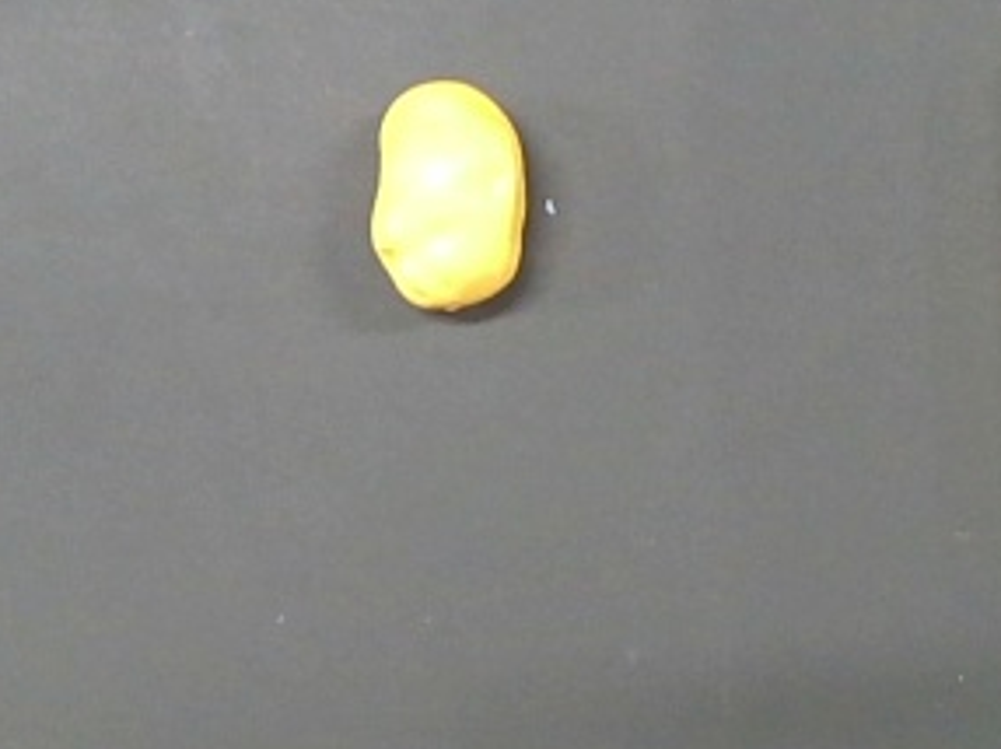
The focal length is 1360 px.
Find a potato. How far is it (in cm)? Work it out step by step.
Location: (453, 197)
Opposite edges: (448, 82), (448, 313)
Apparent span = 313 − 82 = 231 px
True span ≈ 9.6 cm
Distance = focal length × true span / apparent span = 1360 × 9.6 / 231 = 56.5 cm
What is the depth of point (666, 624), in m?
0.613
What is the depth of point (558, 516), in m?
0.610
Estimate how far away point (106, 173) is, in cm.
60.3
